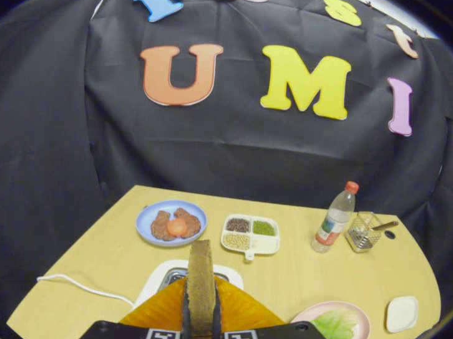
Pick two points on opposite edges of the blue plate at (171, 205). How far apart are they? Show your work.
True size ≈ 20.7 cm
Edges: (135, 223), (206, 223)
Size in pixels = 206 − 135 = 71 px
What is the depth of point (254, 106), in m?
0.673
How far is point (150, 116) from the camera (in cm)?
72.6
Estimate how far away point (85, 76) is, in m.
0.588
